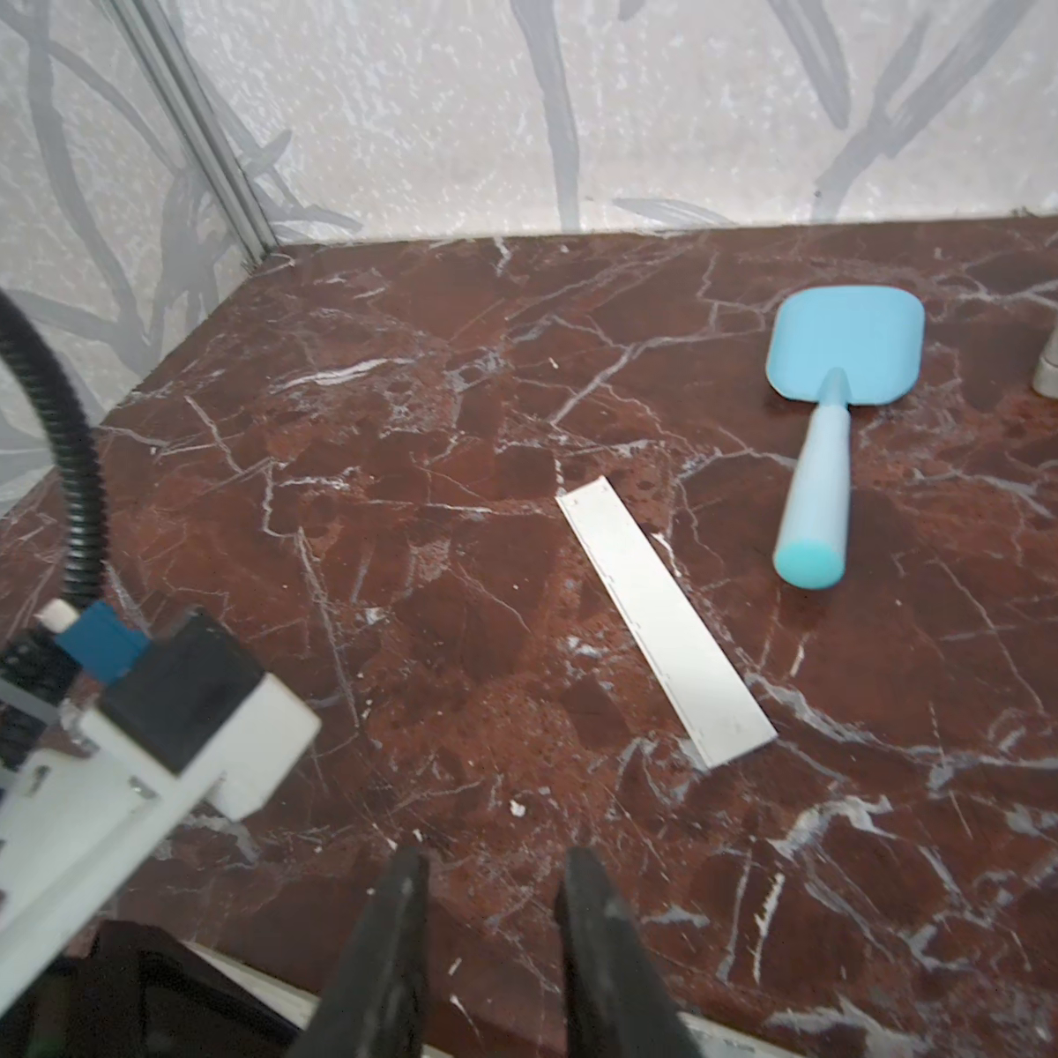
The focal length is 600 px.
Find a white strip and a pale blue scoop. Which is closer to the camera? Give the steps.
White strip: at (728, 725), depth ~ 23.4 cm
Pale blue scoop: at (845, 332), depth ~ 32.6 cm
Compare the depths: 23.4 < 32.6
Answer: white strip
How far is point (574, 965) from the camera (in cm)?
7.0
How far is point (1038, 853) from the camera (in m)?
0.19
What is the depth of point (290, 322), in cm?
54.6
